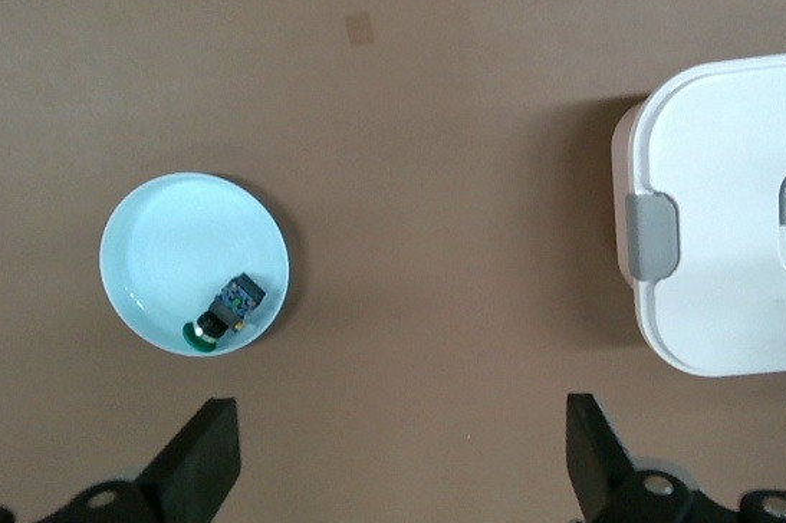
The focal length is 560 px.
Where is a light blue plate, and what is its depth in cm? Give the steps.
Pixel: (188, 230)
Opposite edges: (126, 196), (262, 332)
Size in pixels = sqrt((262 - 126)^2 + (332 - 196)^2) = 192 px
Physical size: about 18.8 cm
Depth = focal length * physical size / size in pixels = 560 * 18.8 / 192 = 54.8 cm
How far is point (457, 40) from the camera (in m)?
0.532
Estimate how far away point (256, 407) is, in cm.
58.6
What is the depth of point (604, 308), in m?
0.572
